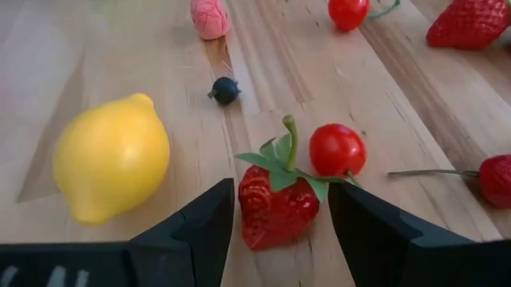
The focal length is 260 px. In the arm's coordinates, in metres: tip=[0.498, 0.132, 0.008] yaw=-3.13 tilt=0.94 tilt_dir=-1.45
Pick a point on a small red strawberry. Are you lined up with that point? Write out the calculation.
Small red strawberry: at (275, 209)
Where the gripper would land if lowered straight down: (286, 188)
Error right in the image ≈ -0.004 m
Error up in the image ≈ -0.011 m
Image right, in the arm's axes = (cos(yaw), sin(yaw)) = (cos(-3.13), sin(-3.13)) = (-1.000, -0.012)
Image up, in the arm's axes = (-sin(yaw), cos(yaw)) = (0.012, -1.000)
Move = error right · image right + error up · image up = -0.004 · (-1.000, -0.012) + (-0.011) · (0.012, -1.000) = (0.004, 0.011) m
Target = tip + move = (0.498, 0.132) + (0.004, 0.011) = (0.502, 0.143) m
Length of the move = √(0.004² + 0.011²) = 0.012 m
Lined up (within 0.02 m)? 0.012 < 0.02, so yes
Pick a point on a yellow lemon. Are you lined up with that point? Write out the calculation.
Yellow lemon: at (110, 156)
Where the gripper would land if lowered straight down: (286, 188)
Error right in the image ≈ -0.066 m
Error up in the image ≈ 0.007 m
Image right, in the arm's axes = (cos(yaw), sin(yaw)) = (cos(-3.13), sin(-3.13)) = (-1.000, -0.012)
Image up, in the arm's axes = (-sin(yaw), cos(yaw)) = (0.012, -1.000)
Move = error right · image right + error up · image up = -0.066 · (-1.000, -0.012) + 0.007 · (0.012, -1.000) = (0.066, -0.006) m
Target = tip + move = (0.498, 0.132) + (0.066, -0.006) = (0.564, 0.126) m
Length of the move = √(0.066² + (-0.006)²) = 0.066 m
Lined up (within 0.02 m)? 0.066 ≥ 0.02, so no
